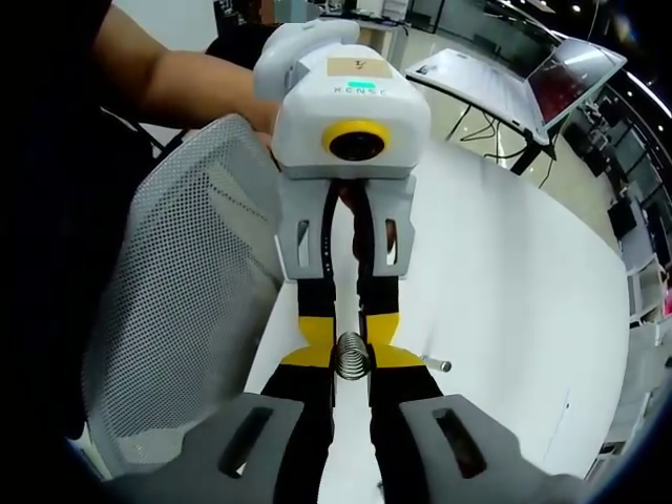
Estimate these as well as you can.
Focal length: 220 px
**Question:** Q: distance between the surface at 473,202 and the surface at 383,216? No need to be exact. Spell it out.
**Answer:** twenty-nine centimetres

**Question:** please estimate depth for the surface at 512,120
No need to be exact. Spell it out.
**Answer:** twenty-two centimetres

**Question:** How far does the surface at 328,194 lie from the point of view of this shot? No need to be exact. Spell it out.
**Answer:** twelve centimetres

